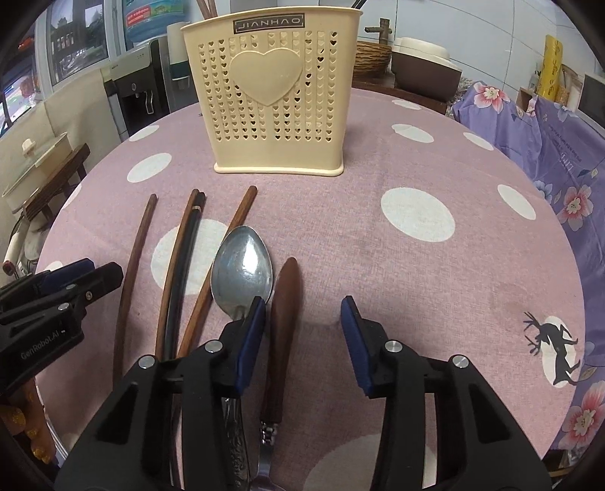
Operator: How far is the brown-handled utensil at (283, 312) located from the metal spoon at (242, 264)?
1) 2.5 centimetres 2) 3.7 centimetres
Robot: 2
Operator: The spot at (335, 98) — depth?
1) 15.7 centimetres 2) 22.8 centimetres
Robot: 1
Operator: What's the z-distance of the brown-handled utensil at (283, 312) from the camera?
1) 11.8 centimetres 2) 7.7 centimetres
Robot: 1
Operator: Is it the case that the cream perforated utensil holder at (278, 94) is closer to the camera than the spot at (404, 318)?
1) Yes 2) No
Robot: 2
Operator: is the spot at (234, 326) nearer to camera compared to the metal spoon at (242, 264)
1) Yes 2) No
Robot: 1
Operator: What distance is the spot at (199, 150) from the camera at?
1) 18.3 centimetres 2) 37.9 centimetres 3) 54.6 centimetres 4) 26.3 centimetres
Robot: 4
